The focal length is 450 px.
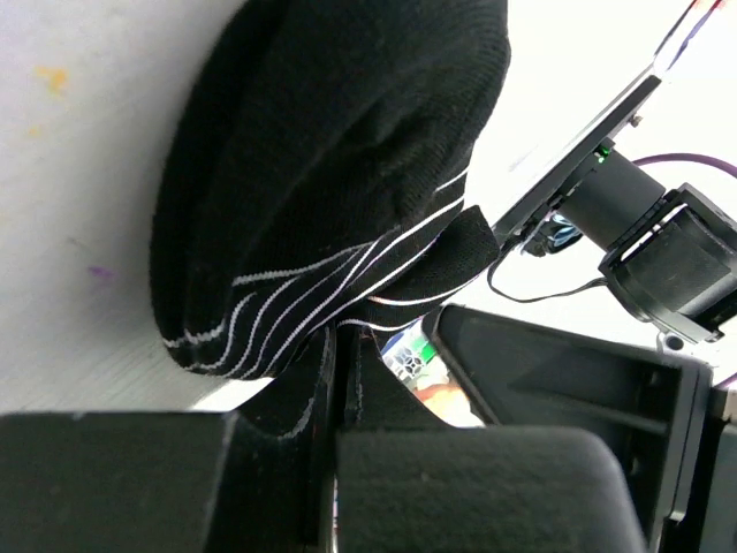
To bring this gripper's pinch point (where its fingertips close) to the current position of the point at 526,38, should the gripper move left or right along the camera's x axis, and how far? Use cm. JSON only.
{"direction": "right", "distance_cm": 4.4}

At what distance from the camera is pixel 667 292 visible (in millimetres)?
315

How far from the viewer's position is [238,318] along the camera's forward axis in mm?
84

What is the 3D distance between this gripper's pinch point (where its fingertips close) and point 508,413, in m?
0.06

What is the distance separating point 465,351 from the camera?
0.16m

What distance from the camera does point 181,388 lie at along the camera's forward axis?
4.17 inches

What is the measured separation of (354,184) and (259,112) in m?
0.03

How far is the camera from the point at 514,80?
12.4cm

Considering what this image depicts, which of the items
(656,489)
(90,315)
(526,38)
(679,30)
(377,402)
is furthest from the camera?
(679,30)

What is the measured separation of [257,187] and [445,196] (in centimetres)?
7.5

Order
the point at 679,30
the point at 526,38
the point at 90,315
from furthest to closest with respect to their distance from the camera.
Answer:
the point at 679,30 → the point at 526,38 → the point at 90,315

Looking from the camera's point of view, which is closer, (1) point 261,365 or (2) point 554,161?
(1) point 261,365

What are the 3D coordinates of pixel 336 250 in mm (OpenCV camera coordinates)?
(-6, -6, 90)

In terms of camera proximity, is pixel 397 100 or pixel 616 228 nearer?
pixel 397 100

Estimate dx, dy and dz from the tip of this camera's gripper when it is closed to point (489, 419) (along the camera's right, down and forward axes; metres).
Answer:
(0.050, 0.032, 0.011)

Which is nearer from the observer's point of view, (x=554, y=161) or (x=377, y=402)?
(x=377, y=402)

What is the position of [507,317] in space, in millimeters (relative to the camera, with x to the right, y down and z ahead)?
(52, 14, 165)

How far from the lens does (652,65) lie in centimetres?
33.1

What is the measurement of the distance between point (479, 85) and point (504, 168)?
0.457 feet

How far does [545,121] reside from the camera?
197mm

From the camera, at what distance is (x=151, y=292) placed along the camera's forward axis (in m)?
0.07

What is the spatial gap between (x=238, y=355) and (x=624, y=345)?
13.4 centimetres

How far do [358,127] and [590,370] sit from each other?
13.3 centimetres

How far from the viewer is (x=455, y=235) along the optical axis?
15.0 cm

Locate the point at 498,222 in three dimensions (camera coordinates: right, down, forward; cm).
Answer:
(9.2, -4.0, 31.6)

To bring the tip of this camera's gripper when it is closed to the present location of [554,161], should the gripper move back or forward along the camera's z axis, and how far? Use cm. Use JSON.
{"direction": "forward", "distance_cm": 16.7}

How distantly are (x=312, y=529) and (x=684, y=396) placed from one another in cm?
13.4
